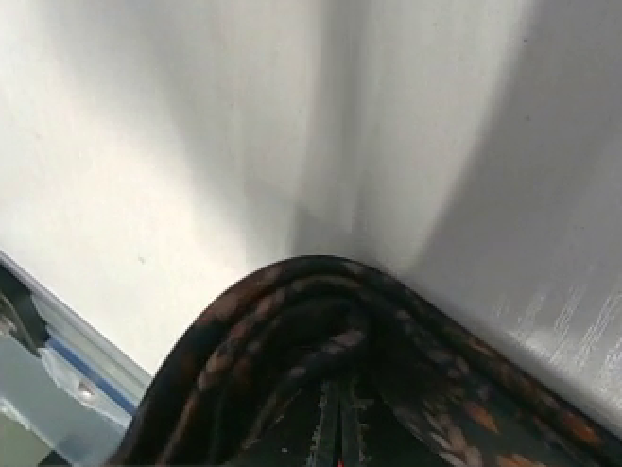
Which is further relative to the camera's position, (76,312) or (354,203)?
(76,312)

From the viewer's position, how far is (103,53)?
155 millimetres

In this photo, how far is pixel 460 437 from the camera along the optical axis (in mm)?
134

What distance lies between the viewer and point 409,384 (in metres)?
0.136

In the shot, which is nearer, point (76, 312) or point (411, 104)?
point (411, 104)

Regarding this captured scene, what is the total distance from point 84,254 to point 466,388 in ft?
0.553

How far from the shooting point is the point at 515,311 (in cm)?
11.7

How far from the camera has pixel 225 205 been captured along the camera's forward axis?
0.528ft

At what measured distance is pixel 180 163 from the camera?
0.535 feet

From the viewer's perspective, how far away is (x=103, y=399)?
0.368 meters

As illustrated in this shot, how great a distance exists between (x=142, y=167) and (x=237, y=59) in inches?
2.44

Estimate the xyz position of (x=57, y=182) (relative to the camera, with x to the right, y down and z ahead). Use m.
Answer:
(-0.076, -0.015, 0.228)

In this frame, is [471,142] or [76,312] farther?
[76,312]

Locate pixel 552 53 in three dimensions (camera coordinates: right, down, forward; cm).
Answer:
(2.7, -2.0, 8.2)

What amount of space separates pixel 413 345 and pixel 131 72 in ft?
0.256

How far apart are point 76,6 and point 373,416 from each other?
0.326ft

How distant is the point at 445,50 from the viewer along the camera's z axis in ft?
0.304
